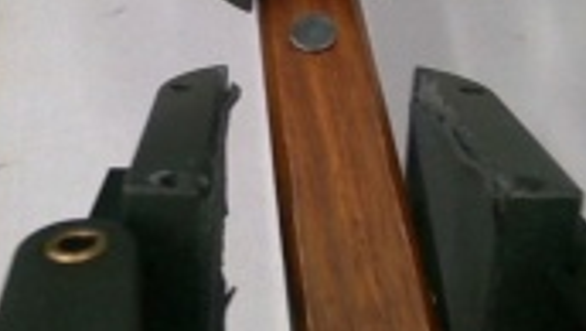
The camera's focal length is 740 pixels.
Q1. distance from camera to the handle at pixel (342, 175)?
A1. 7.7 centimetres

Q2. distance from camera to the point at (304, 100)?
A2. 8.0 centimetres

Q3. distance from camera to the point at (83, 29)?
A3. 16.2 centimetres

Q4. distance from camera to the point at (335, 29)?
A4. 9.2 centimetres

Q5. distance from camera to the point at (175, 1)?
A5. 16.2 centimetres

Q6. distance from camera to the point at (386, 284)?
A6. 7.2 centimetres

